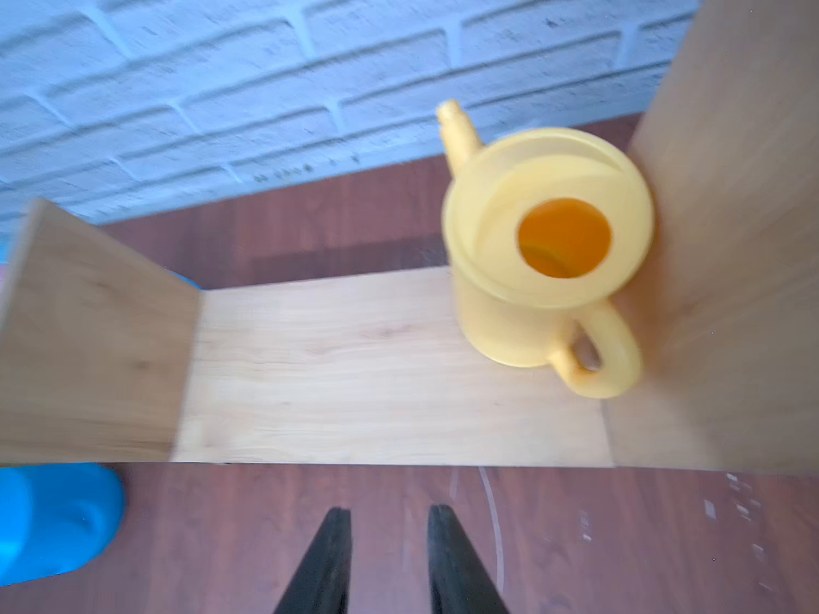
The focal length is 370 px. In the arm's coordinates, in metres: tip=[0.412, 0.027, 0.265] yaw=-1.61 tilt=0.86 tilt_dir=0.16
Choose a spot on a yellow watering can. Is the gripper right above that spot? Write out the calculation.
Yellow watering can: at (547, 202)
Going straight down, the gripper lands at: (458, 491)
Gap right in the image ≈ 0.063 m
Gap up in the image ≈ 0.129 m
Image right, in the arm's axes = (cos(yaw), sin(yaw)) = (cos(-1.61), sin(-1.61)) = (-0.039, -0.999)
Image up, in the arm's axes = (-sin(yaw), cos(yaw)) = (0.999, -0.039)
Move = gap right × image right + gap up × image up = 0.063 × (-0.039, -0.999) + 0.129 × (0.999, -0.039) = (0.126, -0.068) m
Target = tip + move = (0.412, 0.027) + (0.126, -0.068) = (0.538, -0.041) m
Distance to move = √(0.126² + (-0.068)²) = 0.143 m
Lined up (within 0.02 m)? 0.143 ≥ 0.02, so no
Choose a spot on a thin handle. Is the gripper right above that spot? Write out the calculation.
Thin handle: at (601, 384)
Going straight down, the gripper lands at: (458, 491)
Gap right in the image ≈ 0.088 m
Gap up in the image ≈ 0.054 m
Image right, in the arm's axes = (cos(yaw), sin(yaw)) = (cos(-1.61), sin(-1.61)) = (-0.039, -0.999)
Image up, in the arm's axes = (-sin(yaw), cos(yaw)) = (0.999, -0.039)
Move = gap right × image right + gap up × image up = 0.088 × (-0.039, -0.999) + 0.054 × (0.999, -0.039) = (0.051, -0.090) m
Target = tip + move = (0.412, 0.027) + (0.051, -0.090) = (0.463, -0.063) m
Distance to move = √(0.051² + (-0.090)²) = 0.103 m
Lined up (within 0.02 m)? 0.103 ≥ 0.02, so no
